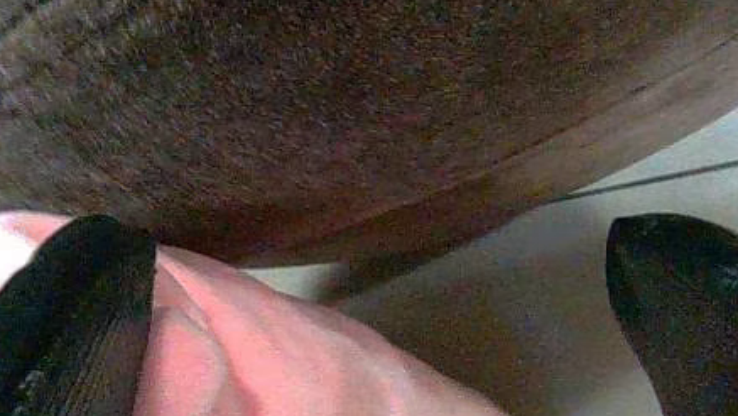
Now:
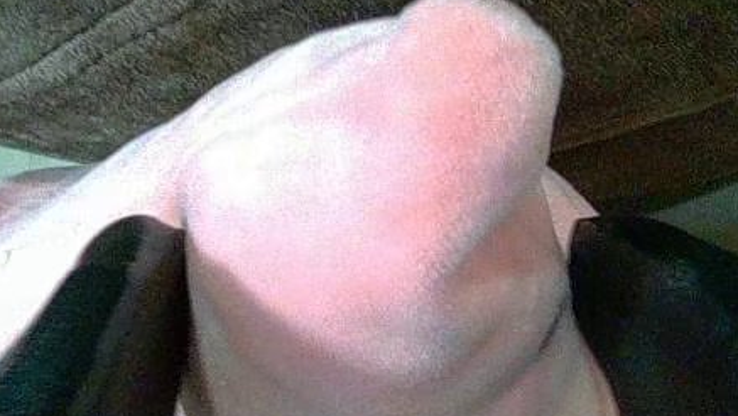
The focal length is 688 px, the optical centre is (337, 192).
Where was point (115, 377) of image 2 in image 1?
on the gripper
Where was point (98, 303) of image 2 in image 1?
on the gripper
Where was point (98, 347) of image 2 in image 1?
on the gripper
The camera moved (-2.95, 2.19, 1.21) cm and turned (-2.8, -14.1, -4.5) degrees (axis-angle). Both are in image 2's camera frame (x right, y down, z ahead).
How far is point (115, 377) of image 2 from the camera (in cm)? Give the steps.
In image 1: it moves with the camera, so can't triangulate
Estimated depth: about 6.8 cm
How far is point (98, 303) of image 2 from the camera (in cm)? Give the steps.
In image 1: it moves with the camera, so can't triangulate
Estimated depth: about 7.3 cm
